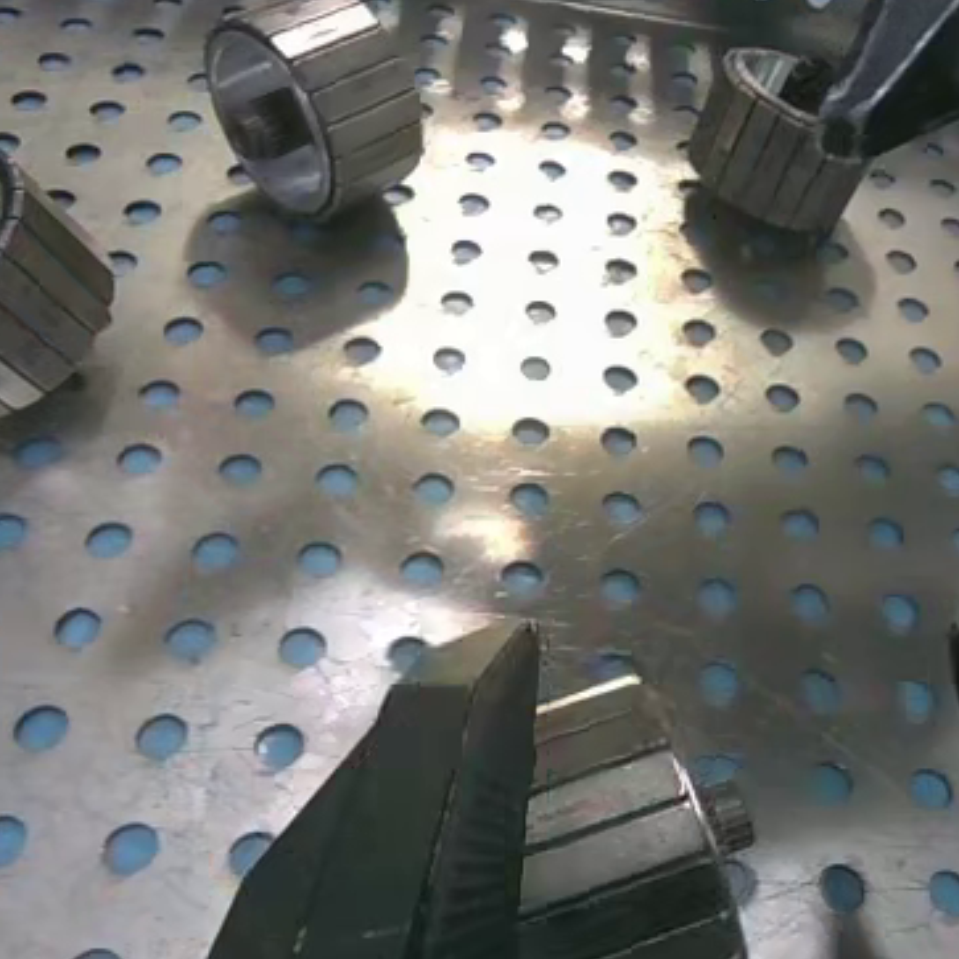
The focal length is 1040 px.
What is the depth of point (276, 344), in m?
0.174
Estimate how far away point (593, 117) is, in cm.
22.4
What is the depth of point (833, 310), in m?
0.199
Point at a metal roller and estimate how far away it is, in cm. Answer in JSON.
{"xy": [310, 83], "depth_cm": 16.9}
